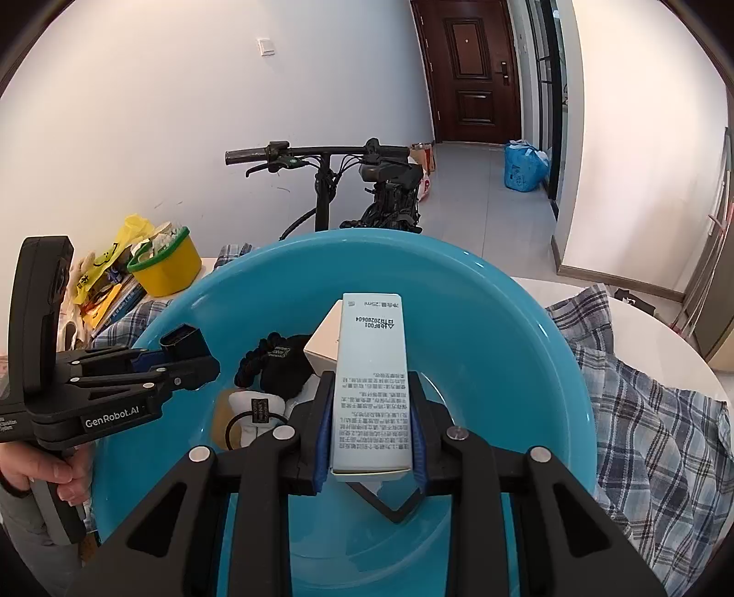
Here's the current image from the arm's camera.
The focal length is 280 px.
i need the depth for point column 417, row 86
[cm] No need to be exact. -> Approx. 247 centimeters
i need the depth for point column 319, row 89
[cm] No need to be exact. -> Approx. 114 centimeters
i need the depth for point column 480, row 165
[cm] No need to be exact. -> Approx. 252 centimeters
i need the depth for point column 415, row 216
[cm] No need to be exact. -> Approx. 136 centimeters
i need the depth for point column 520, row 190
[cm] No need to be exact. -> Approx. 200 centimeters
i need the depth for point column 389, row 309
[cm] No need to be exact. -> Approx. 13 centimeters
